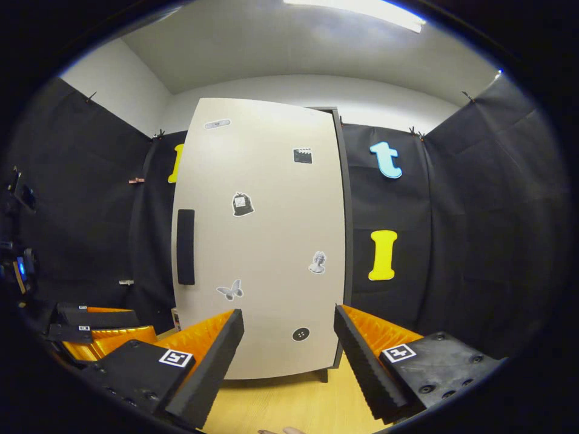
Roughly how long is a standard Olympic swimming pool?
A standard Olympic swimming pool is 50 metres long.
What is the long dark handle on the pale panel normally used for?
It is normally used for gripping so you can pull the panel open or push it shut.
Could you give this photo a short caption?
A gripper with orange fingers faces a pale door dotted with black-and-white stickers.
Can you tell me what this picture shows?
It shows a fisheye view of a pale panel with a dark handle and small stickers, surrounded by black fabric with colourful letter shapes, with gripper fingers in the foreground.
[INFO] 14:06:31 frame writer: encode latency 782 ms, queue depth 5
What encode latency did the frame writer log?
782 ms
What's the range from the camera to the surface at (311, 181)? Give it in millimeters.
~404 millimeters
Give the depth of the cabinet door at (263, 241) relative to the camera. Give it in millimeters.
~362 millimeters
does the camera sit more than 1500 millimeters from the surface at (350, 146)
nope
